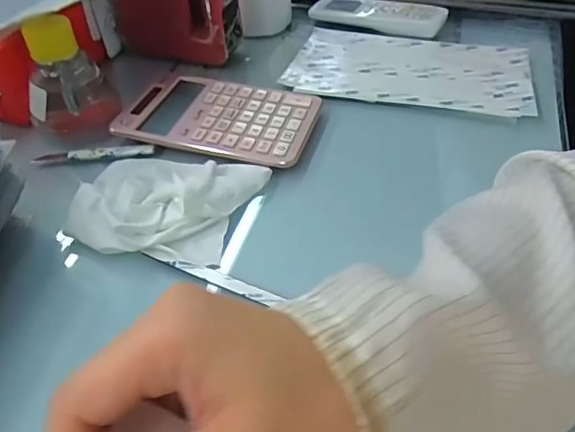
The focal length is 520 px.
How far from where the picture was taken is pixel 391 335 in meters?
0.169

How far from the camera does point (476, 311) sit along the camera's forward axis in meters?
0.181

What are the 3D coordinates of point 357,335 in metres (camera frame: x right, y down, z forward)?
(0.023, 0.039, 0.170)

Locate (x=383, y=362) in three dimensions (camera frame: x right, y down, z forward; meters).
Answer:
(0.031, 0.047, 0.166)

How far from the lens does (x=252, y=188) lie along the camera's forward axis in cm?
41.8

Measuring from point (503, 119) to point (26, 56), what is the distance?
0.429 m

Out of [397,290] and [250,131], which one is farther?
[250,131]

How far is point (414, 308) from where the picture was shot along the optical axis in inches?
6.87

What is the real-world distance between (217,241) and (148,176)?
3.95 inches

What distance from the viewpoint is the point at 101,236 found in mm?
374

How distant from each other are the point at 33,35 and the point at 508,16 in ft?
1.674

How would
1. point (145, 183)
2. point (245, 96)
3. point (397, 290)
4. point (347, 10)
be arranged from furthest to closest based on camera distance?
point (347, 10) → point (245, 96) → point (145, 183) → point (397, 290)

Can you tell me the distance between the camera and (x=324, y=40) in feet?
1.994

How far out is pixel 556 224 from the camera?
0.237 meters

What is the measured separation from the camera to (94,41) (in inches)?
22.71

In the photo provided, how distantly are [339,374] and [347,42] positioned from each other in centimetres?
50.2

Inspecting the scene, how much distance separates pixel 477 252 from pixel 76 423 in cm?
17.1

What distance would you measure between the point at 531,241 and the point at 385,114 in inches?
11.49

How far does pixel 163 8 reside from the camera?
0.551 meters

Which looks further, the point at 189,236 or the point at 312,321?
the point at 189,236

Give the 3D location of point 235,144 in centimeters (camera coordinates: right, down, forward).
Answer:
(-4.5, -6.2, 44.8)

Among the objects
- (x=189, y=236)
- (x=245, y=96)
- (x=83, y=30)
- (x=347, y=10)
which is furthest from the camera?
(x=347, y=10)

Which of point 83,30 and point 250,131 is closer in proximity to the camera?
point 250,131
